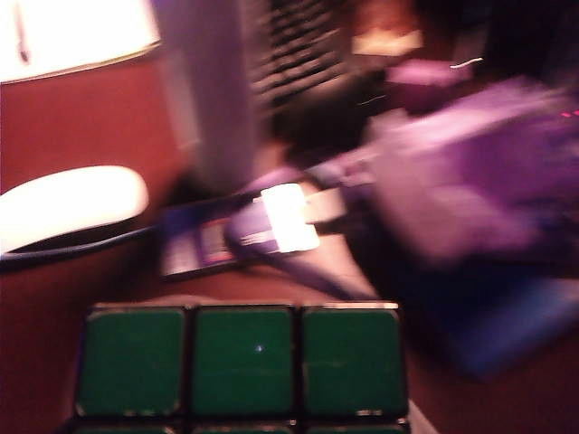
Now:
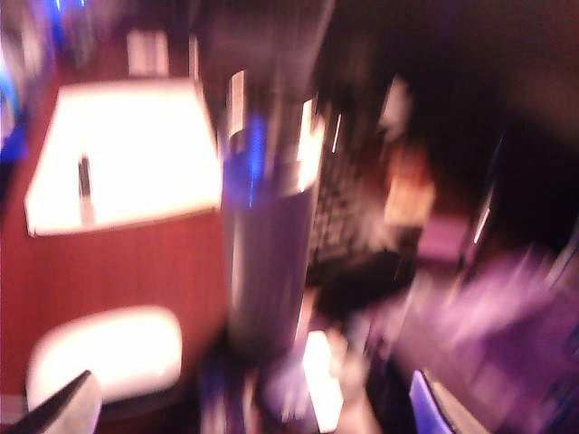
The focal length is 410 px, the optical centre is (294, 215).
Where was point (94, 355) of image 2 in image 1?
[47, 208]
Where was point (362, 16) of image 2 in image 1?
out of view
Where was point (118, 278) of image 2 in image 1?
[71, 135]
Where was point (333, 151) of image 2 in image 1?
out of view
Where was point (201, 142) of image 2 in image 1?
out of view
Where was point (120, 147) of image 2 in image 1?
out of view
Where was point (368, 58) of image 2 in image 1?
out of view
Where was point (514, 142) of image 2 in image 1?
out of view
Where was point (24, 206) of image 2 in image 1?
out of view
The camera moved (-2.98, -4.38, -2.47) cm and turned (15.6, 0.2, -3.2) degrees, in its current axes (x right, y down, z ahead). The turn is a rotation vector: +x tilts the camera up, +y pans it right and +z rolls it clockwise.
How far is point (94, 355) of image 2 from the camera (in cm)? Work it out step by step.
Same point in image 1: (47, 208)
Lens distortion: small
Without the rotation = (47, 208) rotated by (-15.6, -0.2, 3.2) degrees = (36, 307)
Disparity in x = 36 - 94 = -58 px
Pixels from centre = 36 - 294 = -258 px
Depth = (focal length * move right - pixels from centre * move ahead) / disparity = (410 * (-2.98) - (-258) * (-2.47)) / (-58) = (-1221.8 - 637.26) / (-58) = -1859.06 / (-58) = 32.1 cm
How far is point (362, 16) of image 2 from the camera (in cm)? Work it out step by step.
Same point in image 1: out of view, so can't triangulate
Depth ~ 71.3 cm
